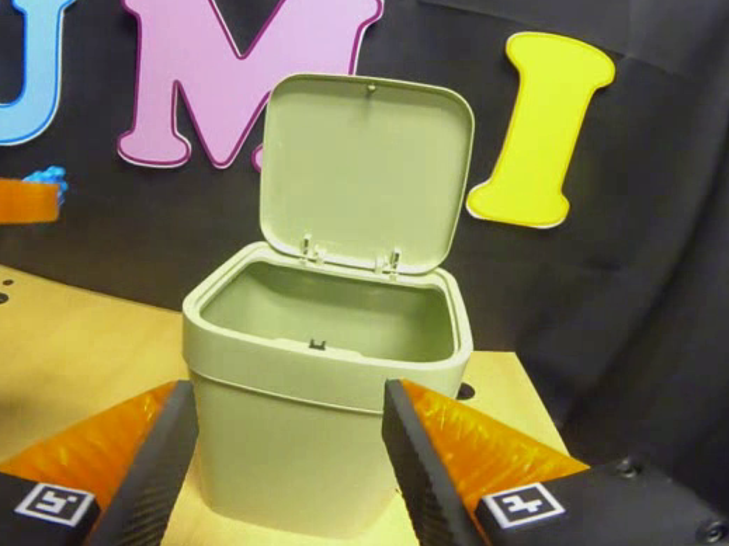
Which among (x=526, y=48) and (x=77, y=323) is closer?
(x=526, y=48)

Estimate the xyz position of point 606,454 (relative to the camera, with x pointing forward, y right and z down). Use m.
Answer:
(0.749, 0.496, 0.433)

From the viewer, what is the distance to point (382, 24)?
0.478m

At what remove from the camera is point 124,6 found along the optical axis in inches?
17.50

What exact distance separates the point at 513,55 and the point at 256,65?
0.336 m

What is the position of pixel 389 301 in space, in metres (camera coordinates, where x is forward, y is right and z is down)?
(0.472, 0.027, 0.034)

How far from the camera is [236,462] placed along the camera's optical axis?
1.084 feet

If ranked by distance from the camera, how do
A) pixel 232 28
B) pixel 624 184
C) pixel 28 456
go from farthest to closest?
pixel 624 184
pixel 232 28
pixel 28 456

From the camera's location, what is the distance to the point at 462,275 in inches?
27.22

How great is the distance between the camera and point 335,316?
1.631ft

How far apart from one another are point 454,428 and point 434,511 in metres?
0.036

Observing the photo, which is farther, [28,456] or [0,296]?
[0,296]

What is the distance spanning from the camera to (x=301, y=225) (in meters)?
0.439

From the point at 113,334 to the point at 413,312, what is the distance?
0.488 meters

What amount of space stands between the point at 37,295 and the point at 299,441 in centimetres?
67.4

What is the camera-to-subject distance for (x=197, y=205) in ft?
2.020

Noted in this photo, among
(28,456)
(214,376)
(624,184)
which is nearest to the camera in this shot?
(28,456)

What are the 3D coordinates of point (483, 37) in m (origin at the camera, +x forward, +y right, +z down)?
(0.486, 0.165, -0.327)

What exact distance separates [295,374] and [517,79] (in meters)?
0.490

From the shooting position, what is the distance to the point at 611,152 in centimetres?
57.0

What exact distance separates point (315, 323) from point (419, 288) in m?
0.130

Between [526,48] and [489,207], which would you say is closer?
[526,48]

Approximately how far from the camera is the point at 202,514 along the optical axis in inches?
15.30
